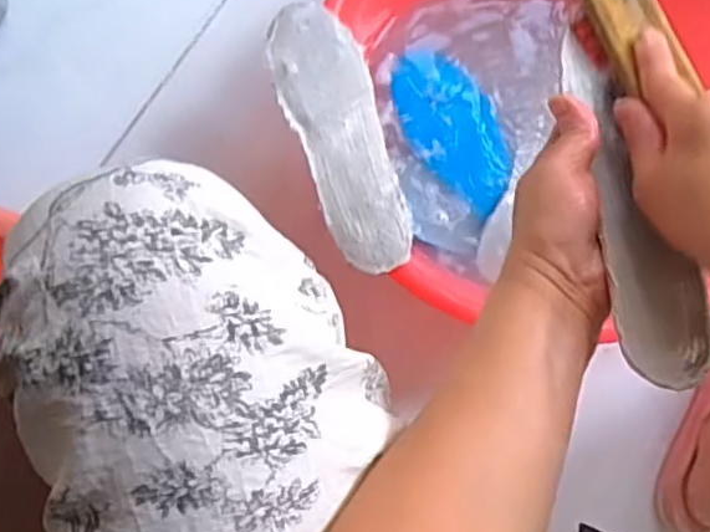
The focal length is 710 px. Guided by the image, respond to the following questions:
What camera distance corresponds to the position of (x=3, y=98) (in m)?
0.74

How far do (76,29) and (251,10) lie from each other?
0.683 ft

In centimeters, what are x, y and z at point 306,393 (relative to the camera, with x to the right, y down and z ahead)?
(-2.1, 5.3, 30.0)

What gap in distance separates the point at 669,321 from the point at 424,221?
0.30 meters

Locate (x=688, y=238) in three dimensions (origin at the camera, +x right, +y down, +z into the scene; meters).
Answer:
(0.160, -0.014, 0.358)

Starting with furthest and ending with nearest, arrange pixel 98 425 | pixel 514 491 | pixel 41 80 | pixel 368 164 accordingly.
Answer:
pixel 41 80 > pixel 368 164 > pixel 514 491 > pixel 98 425

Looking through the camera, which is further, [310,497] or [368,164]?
[368,164]

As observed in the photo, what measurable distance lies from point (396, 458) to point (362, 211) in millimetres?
273

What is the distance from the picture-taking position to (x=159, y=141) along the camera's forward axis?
68.9cm

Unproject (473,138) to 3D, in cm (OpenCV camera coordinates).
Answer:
(11.1, -12.2, 68.3)

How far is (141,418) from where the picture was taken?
254 millimetres

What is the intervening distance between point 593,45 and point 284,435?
30.0 centimetres

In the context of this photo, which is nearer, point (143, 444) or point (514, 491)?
point (143, 444)

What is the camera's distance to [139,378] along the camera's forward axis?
25.1 centimetres

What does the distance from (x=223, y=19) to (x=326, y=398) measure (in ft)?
1.86

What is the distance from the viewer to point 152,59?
85.7 centimetres

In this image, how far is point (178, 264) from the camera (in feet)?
0.84

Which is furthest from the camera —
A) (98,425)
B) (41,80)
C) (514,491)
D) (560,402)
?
(41,80)

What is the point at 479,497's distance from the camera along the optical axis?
313mm

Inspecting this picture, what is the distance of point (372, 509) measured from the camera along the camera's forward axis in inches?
12.19

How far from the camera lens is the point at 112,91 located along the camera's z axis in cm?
82.8

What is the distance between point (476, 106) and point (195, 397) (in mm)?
503

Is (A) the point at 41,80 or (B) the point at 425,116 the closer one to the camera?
(B) the point at 425,116
